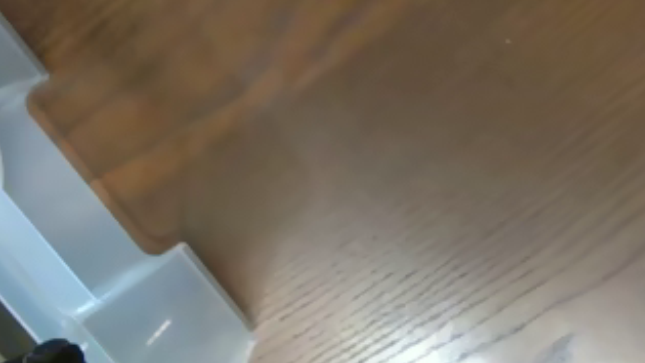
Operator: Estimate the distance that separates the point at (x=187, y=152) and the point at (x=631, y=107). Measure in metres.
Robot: About 0.217 metres
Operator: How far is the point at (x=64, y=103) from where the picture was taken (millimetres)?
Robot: About 339 millimetres
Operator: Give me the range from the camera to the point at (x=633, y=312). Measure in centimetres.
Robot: About 32.4 centimetres
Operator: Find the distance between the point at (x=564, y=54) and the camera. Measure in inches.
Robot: About 11.8 inches
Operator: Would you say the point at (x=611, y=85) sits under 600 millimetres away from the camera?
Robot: Yes
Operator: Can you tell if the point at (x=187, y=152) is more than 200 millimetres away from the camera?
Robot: Yes
